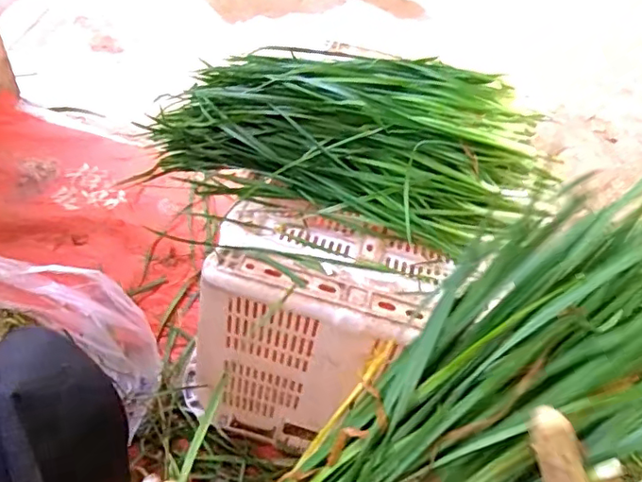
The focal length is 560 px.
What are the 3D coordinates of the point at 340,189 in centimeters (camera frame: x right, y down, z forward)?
(2.5, -6.8, 73.9)

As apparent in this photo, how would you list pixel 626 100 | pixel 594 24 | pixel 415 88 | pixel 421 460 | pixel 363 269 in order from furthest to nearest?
pixel 594 24
pixel 626 100
pixel 415 88
pixel 363 269
pixel 421 460

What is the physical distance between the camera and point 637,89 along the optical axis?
1606mm

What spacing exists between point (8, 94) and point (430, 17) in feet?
3.944

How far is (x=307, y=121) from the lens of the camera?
2.459 feet

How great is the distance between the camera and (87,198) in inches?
42.31

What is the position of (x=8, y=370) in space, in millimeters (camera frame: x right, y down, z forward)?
(-269, 112, 480)

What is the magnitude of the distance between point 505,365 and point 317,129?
1.519 ft

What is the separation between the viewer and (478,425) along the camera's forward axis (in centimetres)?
35.7

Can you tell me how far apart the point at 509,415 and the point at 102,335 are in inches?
27.97

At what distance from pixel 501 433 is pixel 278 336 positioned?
39.8cm

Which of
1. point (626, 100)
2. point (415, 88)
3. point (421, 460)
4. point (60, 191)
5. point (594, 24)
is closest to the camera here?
point (421, 460)

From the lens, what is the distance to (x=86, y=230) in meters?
1.023

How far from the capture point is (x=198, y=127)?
77.8 centimetres

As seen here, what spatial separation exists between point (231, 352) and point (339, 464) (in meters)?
0.409

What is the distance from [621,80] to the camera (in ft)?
5.361

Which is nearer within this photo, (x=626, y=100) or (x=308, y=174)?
(x=308, y=174)

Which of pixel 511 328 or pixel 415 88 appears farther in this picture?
pixel 415 88

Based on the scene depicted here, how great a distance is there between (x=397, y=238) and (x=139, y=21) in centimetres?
104.8

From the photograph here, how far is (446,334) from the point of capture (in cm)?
39.4

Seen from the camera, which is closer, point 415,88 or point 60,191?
point 415,88

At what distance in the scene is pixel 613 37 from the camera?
175.6 cm

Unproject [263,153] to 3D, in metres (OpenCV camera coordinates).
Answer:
(-0.077, -0.118, 0.762)
